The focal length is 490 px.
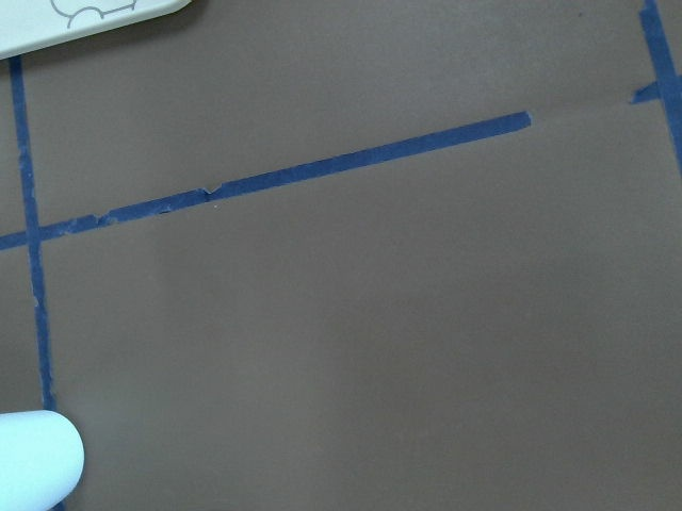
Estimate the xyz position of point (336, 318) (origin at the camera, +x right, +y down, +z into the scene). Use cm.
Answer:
(-0.4, 3.8, 28.7)

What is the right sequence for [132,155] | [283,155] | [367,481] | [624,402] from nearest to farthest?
[624,402], [367,481], [283,155], [132,155]

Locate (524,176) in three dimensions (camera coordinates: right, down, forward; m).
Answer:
(0.101, -0.043, 0.273)

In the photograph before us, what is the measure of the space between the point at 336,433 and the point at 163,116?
22.6cm

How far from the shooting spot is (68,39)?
1.102ft

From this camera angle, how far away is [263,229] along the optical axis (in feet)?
0.985

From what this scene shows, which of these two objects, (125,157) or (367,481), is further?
(125,157)

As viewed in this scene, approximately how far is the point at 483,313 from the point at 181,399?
0.612 ft

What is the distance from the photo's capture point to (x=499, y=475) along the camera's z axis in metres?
0.262

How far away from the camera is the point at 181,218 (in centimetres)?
31.1

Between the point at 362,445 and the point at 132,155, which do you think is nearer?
the point at 362,445

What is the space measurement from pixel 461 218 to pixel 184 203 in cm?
17.1

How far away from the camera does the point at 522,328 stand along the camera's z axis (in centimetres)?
26.6

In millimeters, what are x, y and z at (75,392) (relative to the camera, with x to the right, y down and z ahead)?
(-171, 89, 315)

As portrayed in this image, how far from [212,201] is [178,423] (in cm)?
13.7

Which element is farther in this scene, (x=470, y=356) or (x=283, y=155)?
(x=283, y=155)

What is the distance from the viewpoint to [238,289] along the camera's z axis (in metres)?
0.300

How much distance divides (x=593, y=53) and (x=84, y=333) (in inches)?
13.71

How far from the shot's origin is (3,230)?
336mm

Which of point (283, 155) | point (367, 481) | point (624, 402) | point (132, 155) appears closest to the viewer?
point (624, 402)

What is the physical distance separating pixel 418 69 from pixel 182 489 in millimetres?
287

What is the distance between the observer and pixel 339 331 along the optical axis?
28.6cm

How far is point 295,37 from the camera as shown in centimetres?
30.8
